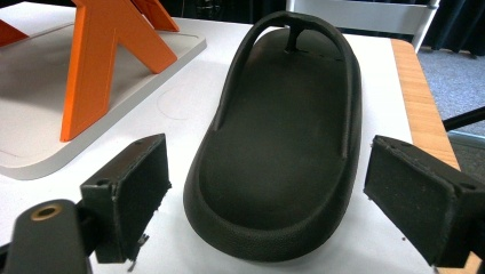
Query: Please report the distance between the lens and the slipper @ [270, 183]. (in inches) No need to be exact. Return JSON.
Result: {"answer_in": 5}
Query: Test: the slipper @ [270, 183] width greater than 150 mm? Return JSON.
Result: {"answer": false}
